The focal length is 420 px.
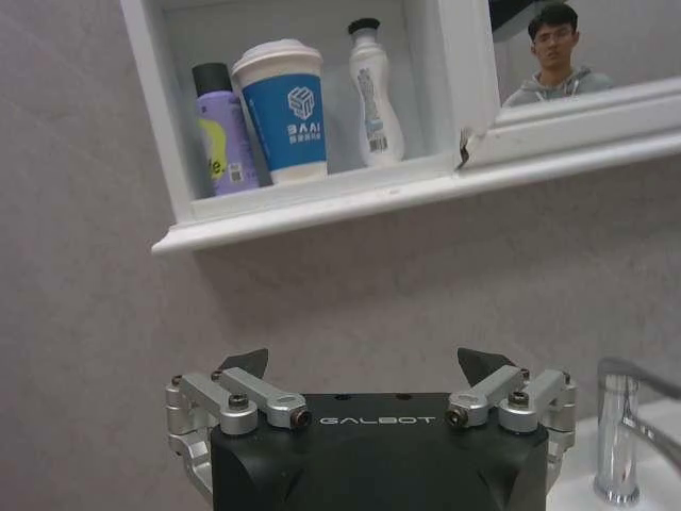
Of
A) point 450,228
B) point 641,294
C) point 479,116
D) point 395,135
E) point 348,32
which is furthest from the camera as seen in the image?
point 641,294

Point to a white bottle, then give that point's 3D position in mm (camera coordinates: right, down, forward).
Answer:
(372, 95), at (31, -170, 429)

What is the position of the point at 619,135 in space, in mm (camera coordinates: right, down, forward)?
(283, -128, 424)

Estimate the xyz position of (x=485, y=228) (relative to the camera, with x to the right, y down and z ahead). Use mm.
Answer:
(185, -43, 541)

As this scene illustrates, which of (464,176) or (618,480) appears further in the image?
(618,480)

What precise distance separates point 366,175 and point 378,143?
4.8 centimetres

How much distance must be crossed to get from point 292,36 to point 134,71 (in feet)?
0.586

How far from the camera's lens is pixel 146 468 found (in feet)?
1.750

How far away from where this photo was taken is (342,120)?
488mm

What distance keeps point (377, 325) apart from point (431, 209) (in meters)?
0.163

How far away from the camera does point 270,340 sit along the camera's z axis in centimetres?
52.7

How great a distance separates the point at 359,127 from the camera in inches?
17.69

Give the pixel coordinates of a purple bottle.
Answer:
(218, 144)

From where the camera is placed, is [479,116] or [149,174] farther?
[149,174]

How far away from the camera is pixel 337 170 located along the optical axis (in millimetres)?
496

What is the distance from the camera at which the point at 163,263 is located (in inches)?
19.51

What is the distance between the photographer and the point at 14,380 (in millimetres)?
495

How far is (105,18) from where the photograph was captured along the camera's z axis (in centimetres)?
44.8

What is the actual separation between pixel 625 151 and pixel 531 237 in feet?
0.513
